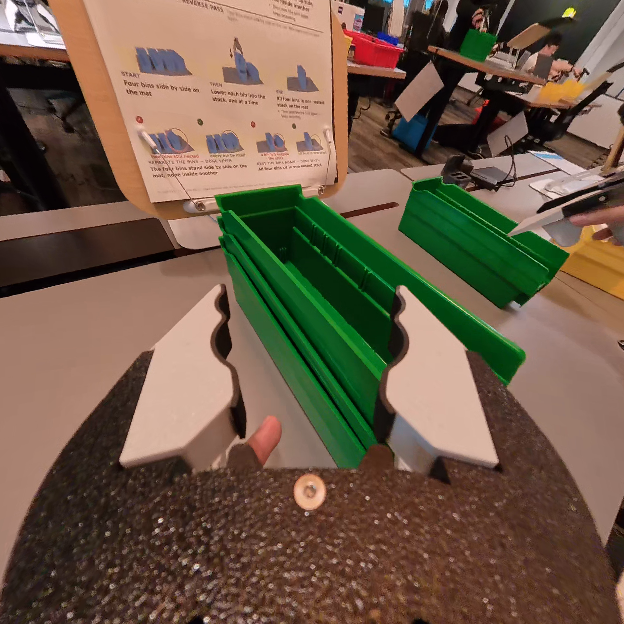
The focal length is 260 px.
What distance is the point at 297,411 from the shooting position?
0.978 ft

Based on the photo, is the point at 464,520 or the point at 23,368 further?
the point at 23,368

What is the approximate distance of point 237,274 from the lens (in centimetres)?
28.9

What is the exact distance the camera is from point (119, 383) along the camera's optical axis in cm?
7.6

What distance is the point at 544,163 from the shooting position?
1223mm

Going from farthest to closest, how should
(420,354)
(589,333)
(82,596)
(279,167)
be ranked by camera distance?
(589,333)
(279,167)
(420,354)
(82,596)

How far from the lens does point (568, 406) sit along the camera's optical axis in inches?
14.69

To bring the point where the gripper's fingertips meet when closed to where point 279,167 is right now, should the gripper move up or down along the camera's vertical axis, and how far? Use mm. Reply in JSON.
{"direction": "up", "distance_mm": 194}

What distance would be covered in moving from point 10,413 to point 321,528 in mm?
355

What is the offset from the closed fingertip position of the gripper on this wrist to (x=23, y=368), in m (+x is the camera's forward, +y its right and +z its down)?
(0.120, -0.300, 0.074)

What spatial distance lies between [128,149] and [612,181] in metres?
0.586

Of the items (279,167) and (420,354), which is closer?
(420,354)

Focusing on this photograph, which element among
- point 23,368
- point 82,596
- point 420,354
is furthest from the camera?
point 23,368

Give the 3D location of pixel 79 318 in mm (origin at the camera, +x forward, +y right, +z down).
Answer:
(319, -283, 8)

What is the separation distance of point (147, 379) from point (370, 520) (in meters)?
0.069

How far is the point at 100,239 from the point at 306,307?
40.3cm

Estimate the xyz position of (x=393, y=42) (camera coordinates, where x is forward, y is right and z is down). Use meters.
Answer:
(4.194, 1.310, -4.319)

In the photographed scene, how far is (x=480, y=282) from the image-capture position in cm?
49.1

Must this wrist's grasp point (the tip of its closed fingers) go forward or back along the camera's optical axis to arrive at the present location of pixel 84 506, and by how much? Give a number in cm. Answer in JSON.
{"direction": "back", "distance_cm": 10.2}

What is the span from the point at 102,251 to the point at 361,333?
39.8cm

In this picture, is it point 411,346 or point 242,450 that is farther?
point 411,346

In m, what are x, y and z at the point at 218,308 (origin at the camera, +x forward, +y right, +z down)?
(0.112, -0.040, -0.001)

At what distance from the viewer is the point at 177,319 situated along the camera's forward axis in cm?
34.4

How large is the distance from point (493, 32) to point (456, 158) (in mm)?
3487

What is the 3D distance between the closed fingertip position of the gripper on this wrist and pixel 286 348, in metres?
0.093

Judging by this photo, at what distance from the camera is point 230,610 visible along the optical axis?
0.123ft

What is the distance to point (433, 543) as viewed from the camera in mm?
44
